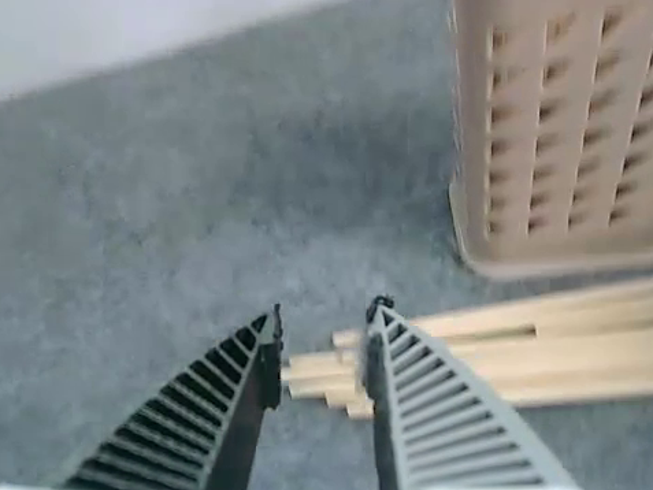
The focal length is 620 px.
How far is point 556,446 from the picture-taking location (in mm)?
230

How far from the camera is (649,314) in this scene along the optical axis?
0.254 metres

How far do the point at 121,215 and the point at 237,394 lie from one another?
27.1cm

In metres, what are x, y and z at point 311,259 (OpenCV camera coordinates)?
(-0.007, 0.007, 0.305)

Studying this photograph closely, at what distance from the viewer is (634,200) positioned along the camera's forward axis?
243 millimetres

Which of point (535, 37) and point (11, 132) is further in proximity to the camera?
point (11, 132)

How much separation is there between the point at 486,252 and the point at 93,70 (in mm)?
337

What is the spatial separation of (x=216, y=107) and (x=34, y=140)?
0.424 feet

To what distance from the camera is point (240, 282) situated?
30.3 centimetres

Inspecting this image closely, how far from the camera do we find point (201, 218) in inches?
13.31

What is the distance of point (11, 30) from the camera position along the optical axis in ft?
1.386

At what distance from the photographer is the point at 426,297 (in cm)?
28.0

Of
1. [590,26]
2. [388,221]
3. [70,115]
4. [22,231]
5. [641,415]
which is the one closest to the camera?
[590,26]

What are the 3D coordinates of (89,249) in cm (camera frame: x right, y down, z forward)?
(-13.1, 0.3, 33.7)

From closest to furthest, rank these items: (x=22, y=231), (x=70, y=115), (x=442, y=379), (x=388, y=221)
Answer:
1. (x=442, y=379)
2. (x=388, y=221)
3. (x=22, y=231)
4. (x=70, y=115)

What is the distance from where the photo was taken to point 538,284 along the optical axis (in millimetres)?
275

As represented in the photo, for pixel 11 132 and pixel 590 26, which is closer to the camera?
pixel 590 26

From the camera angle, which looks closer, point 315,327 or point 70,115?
point 315,327

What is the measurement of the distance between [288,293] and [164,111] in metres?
0.185

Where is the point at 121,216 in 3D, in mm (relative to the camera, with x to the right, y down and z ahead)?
(-118, -16, 350)

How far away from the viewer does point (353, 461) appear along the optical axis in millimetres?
238

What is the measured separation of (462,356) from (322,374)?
0.058 m

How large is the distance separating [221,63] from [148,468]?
0.388 metres
